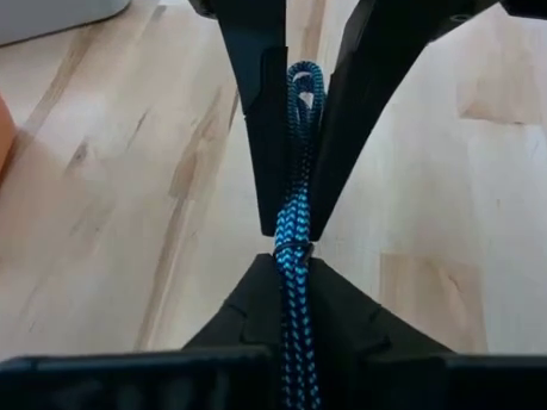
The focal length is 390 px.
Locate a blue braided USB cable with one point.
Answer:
[292,216]

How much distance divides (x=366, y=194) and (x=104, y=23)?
0.24 metres

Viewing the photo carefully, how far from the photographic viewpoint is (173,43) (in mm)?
272

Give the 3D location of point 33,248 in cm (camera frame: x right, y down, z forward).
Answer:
(-12.0, 2.2, 18.8)

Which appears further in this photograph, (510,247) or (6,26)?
(6,26)

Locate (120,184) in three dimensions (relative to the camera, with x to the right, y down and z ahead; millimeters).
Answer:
(-83, -11, 207)

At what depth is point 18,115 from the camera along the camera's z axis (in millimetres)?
239

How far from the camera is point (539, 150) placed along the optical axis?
209 millimetres

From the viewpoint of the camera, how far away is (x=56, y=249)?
0.19 m

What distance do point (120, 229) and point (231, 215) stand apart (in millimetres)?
56

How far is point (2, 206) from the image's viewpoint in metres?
0.20

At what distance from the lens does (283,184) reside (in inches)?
4.18

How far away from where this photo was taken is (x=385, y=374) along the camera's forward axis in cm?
5.1

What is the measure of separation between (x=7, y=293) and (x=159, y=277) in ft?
0.23

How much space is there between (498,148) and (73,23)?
0.984 feet

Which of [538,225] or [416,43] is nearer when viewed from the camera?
[416,43]

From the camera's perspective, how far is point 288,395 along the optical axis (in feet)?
0.26

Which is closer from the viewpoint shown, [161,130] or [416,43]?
[416,43]
